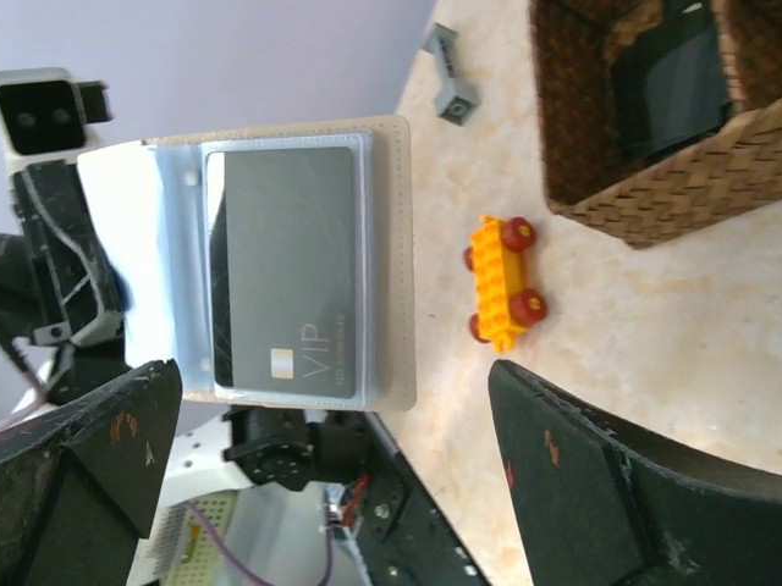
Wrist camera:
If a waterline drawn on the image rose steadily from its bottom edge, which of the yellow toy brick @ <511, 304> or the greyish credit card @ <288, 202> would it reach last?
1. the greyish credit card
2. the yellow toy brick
1
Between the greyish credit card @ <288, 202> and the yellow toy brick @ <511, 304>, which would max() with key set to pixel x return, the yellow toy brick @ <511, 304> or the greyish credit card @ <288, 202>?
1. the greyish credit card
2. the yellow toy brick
2
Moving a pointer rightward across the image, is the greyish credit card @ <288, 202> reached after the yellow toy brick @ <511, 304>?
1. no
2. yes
1
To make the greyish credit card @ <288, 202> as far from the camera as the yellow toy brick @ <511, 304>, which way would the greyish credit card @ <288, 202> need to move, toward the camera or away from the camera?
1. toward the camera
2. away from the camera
2
